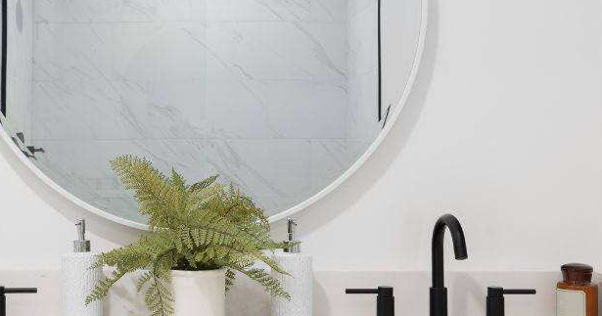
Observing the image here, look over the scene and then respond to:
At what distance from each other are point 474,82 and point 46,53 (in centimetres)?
87

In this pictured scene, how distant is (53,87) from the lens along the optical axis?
5.99 feet

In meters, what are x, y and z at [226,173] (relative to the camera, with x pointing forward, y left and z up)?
(1.87, 0.15, -0.03)

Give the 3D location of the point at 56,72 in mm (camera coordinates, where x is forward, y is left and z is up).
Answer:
(1826, 494, 171)

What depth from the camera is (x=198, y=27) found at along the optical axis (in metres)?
1.86

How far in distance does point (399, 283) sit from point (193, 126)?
52 cm

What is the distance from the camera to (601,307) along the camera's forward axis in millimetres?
1938

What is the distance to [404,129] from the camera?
1.92m

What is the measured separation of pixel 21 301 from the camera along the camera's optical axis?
183 cm

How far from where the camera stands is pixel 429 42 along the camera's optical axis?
6.31ft

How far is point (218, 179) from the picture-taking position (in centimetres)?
186

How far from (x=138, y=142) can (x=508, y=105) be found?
76cm

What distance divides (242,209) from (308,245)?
0.21m

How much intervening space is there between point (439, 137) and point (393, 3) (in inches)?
11.4

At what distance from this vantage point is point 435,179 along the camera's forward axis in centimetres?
193

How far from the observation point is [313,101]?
1.88m

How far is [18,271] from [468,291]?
910 millimetres

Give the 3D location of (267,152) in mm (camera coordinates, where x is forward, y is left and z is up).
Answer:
(1874, 68, 12)
